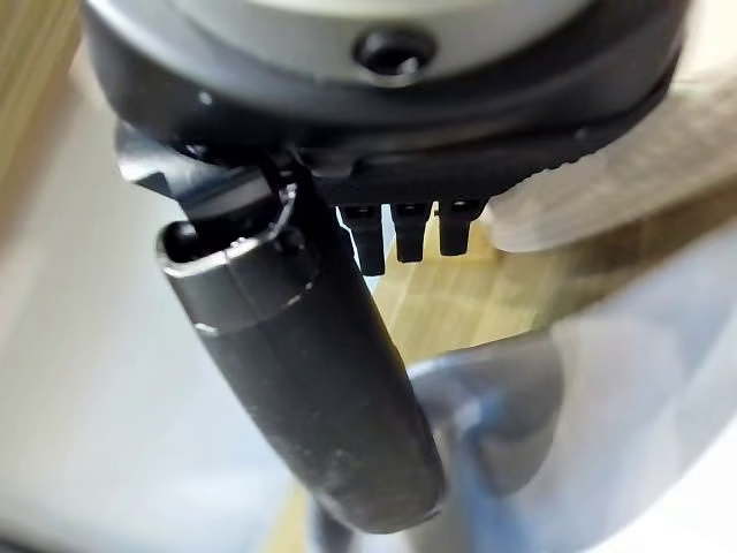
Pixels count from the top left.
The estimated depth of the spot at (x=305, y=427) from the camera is 69mm.
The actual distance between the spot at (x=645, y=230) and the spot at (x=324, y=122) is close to 163mm.
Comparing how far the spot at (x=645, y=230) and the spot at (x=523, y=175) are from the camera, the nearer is the spot at (x=523, y=175).
